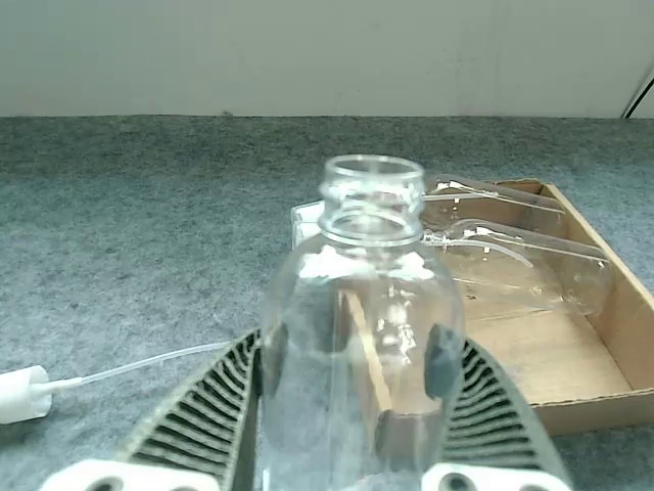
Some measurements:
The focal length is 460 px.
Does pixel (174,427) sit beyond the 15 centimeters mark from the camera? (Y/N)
N.
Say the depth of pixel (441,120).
46.9 centimeters.
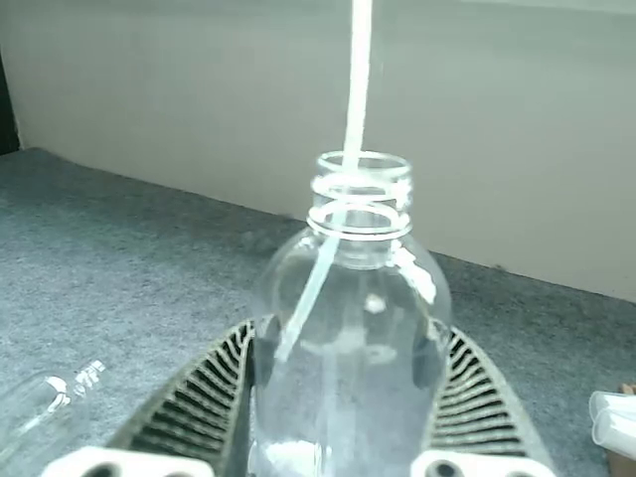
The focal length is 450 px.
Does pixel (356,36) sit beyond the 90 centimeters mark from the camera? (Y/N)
N.
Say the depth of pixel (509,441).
8.0 centimeters.
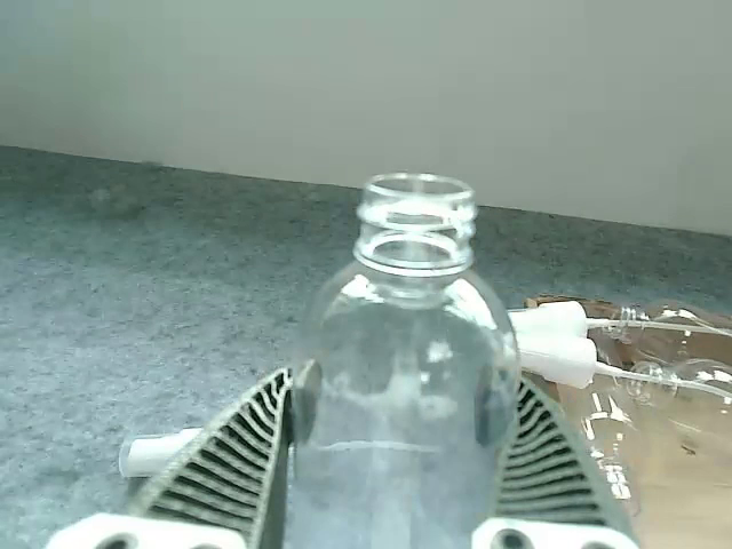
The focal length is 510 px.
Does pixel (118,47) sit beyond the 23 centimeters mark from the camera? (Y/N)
Y.
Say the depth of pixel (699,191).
44.0 centimeters.
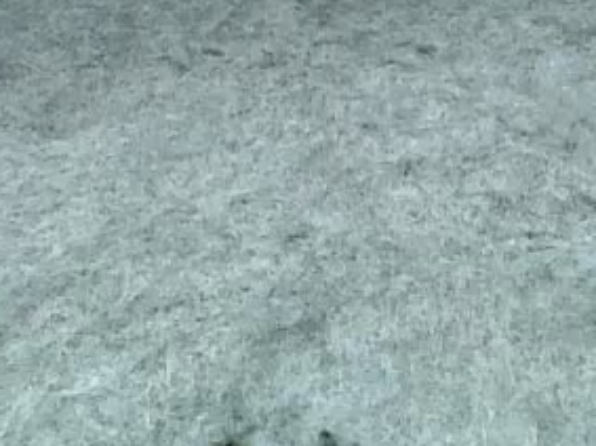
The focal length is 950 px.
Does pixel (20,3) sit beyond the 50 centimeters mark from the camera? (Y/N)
N.
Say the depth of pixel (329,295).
21.5 centimeters.
